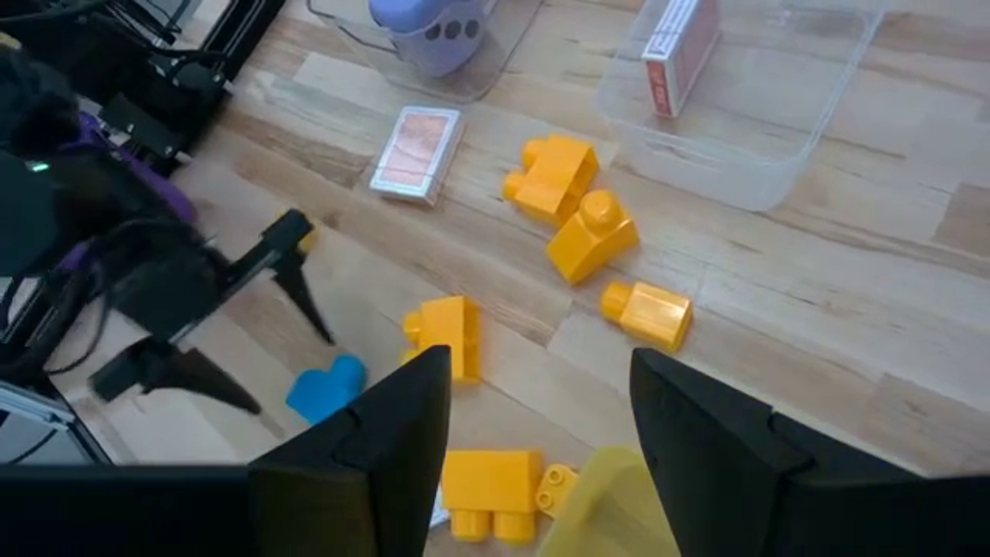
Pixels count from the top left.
### Horizontally speaking, is the thin blue block located at <325, 392> right of the tool tip? True or false?
False.

### wrist cam: the thin blue block located at <325, 392> above or below the jaws' center line, how far
Down by 0.173 m.

### What's the along-axis gap between the gripper tips and the thin blue block located at <325, 392>?
0.253 m.

